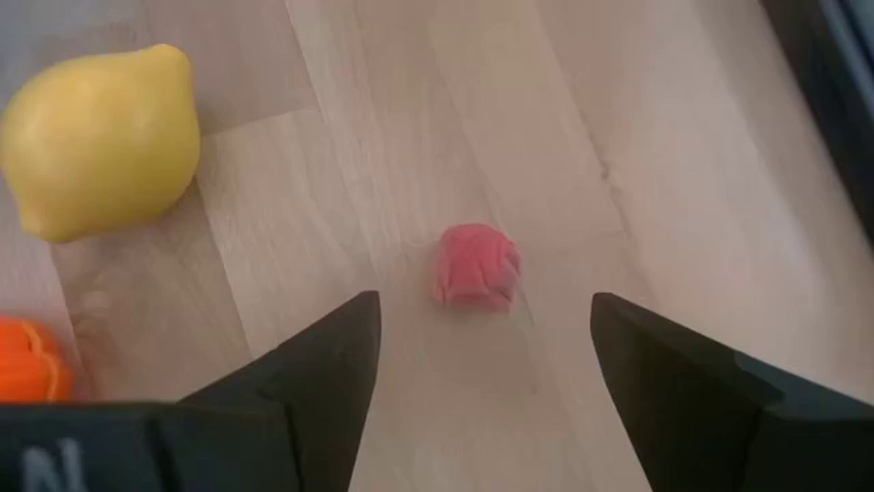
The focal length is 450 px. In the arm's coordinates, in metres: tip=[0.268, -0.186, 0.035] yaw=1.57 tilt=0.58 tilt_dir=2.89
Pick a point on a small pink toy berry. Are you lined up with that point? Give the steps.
Small pink toy berry: at (477, 267)
Going straight down, the gripper lands at: (440, 325)
Gap right in the picture ≈ 0.009 m
Gap up in the picture ≈ 0.018 m
Picture right, in the arm's axes = (cos(yaw), sin(yaw)) = (cos(1.57), sin(1.57)) = (0.001, 1.000)
Picture up, in the arm's axes = (-sin(yaw), cos(yaw)) = (-1.000, 0.001)
Move = gap right · picture right + gap up · picture up = 0.009 · (0.001, 1.000) + 0.018 · (-1.000, 0.001) = (-0.018, 0.009) m
Goal = tip + move = (0.268, -0.186) + (-0.018, 0.009) = (0.250, -0.177) m
Length of the move = √((-0.018)² + 0.009²) = 0.02012 m
Lined up (within 0.02 m)? 0.02012 ≥ 0.02, so no
